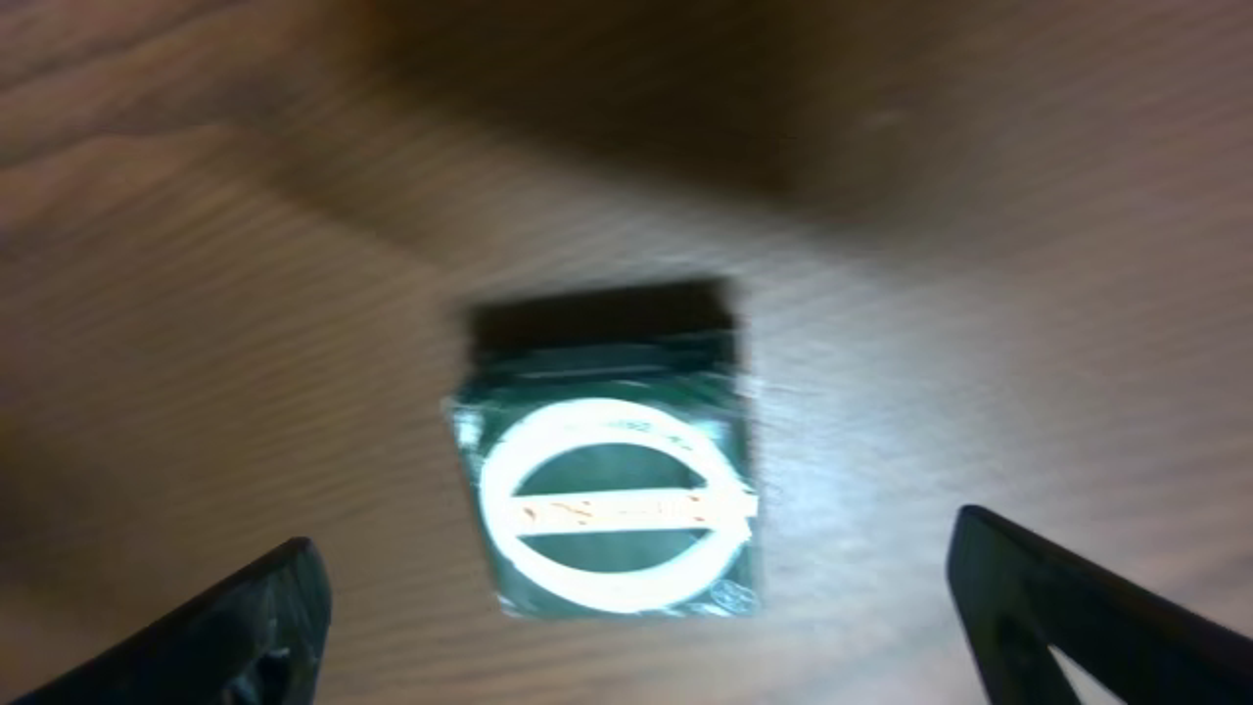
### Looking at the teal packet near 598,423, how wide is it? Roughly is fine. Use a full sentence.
Side to side, the width of the teal packet near 598,423 is about 6 cm.

